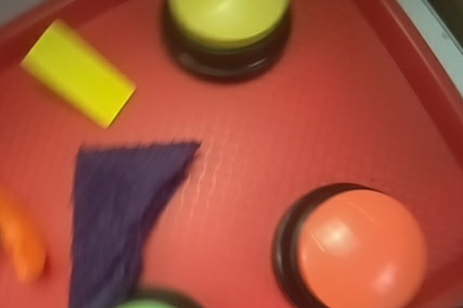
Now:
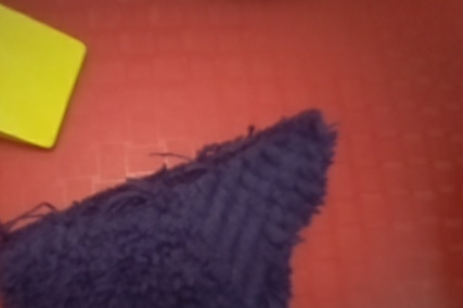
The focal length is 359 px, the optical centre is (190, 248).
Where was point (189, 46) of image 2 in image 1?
[180, 102]
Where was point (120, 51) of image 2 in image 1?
[152, 97]
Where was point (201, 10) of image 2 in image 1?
[192, 88]
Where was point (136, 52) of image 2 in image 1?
[158, 99]
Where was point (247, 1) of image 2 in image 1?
[214, 89]
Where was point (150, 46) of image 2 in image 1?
[164, 98]
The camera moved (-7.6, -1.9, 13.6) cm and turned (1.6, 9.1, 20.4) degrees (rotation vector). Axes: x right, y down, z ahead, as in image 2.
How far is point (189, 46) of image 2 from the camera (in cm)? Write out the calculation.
Same point in image 1: (180, 102)
Lens distortion: too large to triangulate
Estimated depth ~ 10.0 cm
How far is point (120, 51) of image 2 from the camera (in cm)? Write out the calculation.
Same point in image 1: (152, 97)
Lens distortion: too large to triangulate
Estimated depth ~ 9.7 cm
